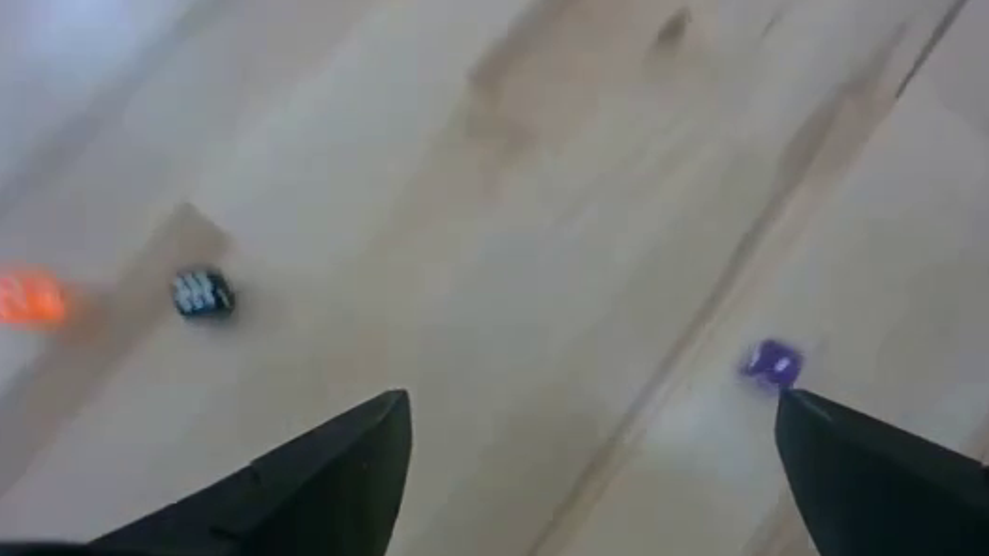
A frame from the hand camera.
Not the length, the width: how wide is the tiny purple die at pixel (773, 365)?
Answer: 1.8 centimetres
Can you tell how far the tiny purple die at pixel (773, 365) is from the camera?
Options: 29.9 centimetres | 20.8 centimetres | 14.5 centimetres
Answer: 20.8 centimetres
